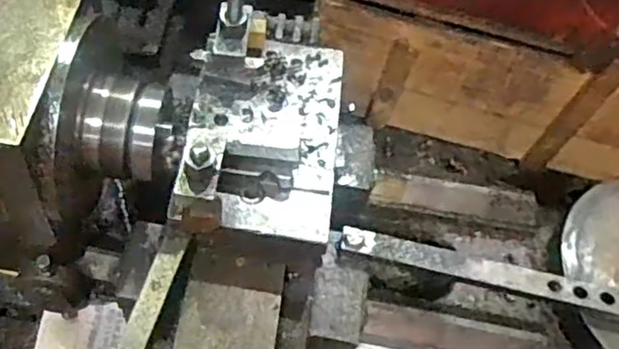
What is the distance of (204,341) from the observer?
1.410ft

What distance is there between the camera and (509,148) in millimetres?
735

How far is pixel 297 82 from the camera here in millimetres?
514

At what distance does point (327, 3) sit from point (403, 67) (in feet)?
0.340

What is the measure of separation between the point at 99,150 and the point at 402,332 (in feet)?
0.860

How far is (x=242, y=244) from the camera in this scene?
0.463 meters

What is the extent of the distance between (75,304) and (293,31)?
0.989 feet

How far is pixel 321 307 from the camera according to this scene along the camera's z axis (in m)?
0.474

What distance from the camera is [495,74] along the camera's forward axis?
655 mm

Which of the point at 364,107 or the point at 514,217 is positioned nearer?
the point at 514,217

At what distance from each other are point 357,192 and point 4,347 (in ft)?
1.200

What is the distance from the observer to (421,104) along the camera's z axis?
0.714m

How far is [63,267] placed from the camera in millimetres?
470

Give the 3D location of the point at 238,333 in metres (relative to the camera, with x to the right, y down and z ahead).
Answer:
(-0.051, 0.110, 0.437)

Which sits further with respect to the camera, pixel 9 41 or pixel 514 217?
pixel 514 217

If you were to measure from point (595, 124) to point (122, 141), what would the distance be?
1.576 feet

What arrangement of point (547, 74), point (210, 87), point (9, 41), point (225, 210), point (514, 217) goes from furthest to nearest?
point (547, 74)
point (514, 217)
point (210, 87)
point (225, 210)
point (9, 41)

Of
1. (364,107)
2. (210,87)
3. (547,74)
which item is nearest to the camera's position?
(210,87)

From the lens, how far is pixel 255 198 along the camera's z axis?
450mm

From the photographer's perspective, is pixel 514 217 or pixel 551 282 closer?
pixel 551 282

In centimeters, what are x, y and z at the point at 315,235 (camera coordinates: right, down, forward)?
(0.2, 4.2, 44.4)

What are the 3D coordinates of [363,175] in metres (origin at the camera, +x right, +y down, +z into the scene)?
(0.041, 0.001, 0.545)

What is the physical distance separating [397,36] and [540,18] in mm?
122
